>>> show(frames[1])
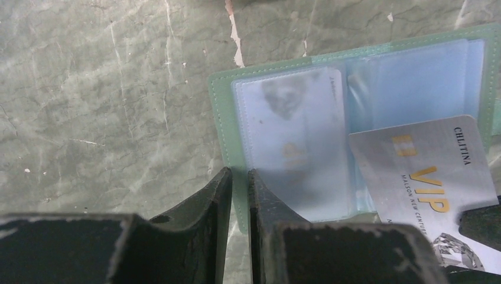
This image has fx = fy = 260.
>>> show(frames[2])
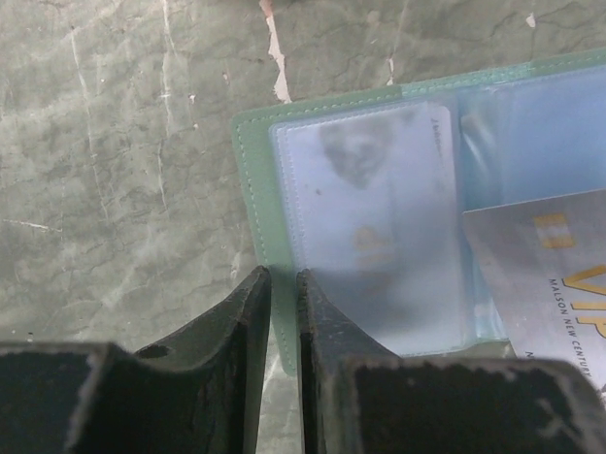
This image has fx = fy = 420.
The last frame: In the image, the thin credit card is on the right.
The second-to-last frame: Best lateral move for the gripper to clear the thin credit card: left.
